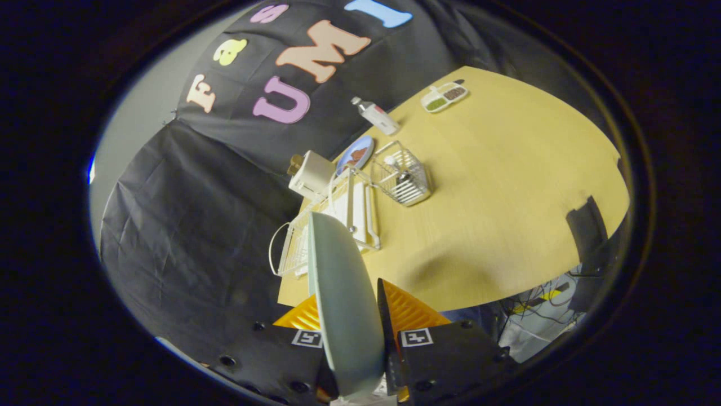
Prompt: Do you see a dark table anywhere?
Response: no

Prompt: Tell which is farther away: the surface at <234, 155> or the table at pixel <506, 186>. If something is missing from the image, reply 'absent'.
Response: the surface at <234, 155>

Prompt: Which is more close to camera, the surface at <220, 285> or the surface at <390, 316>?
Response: the surface at <390, 316>

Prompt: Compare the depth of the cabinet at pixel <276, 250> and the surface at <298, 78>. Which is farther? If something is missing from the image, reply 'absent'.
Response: absent

